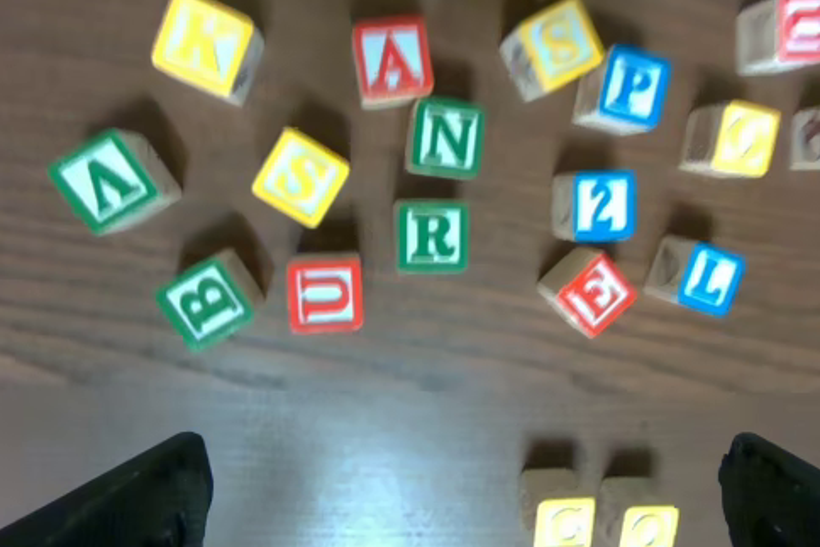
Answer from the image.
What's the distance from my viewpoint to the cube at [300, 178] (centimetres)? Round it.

22

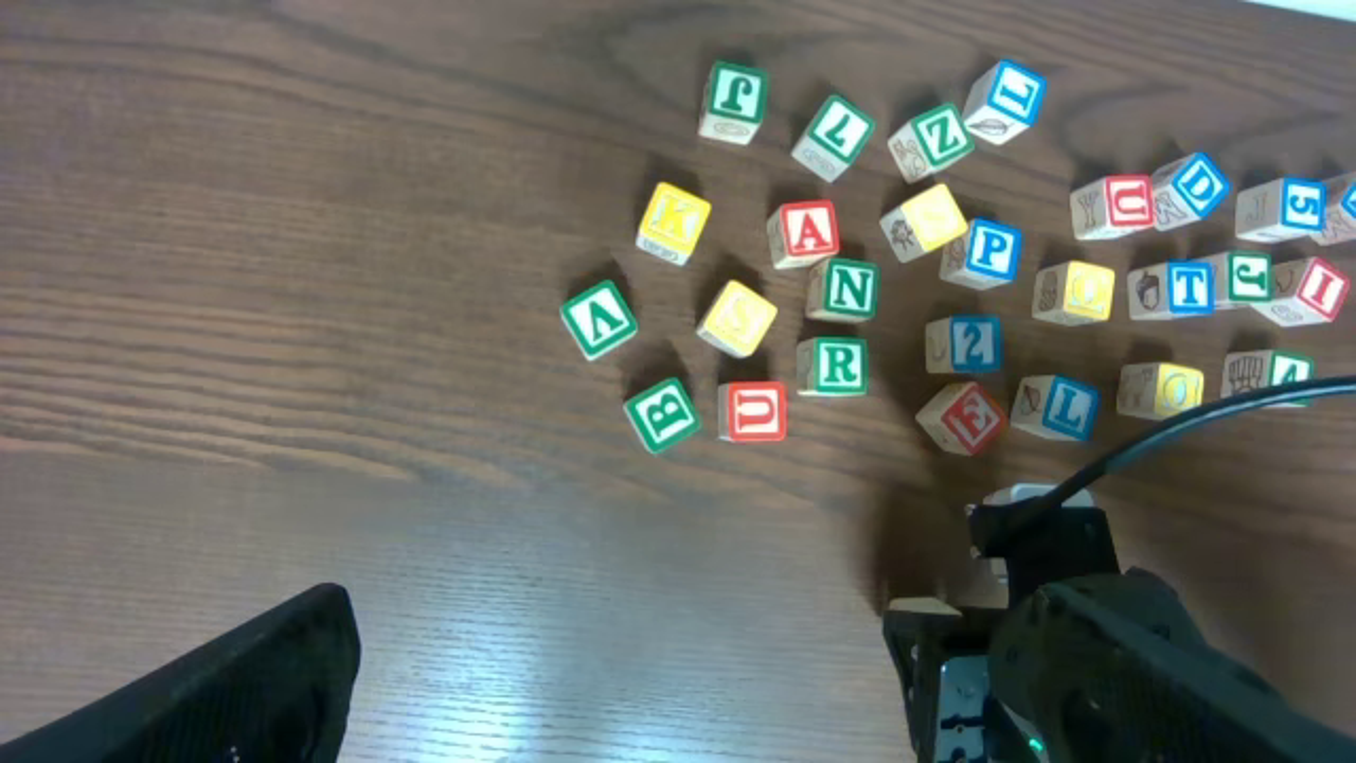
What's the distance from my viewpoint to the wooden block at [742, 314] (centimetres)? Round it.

36

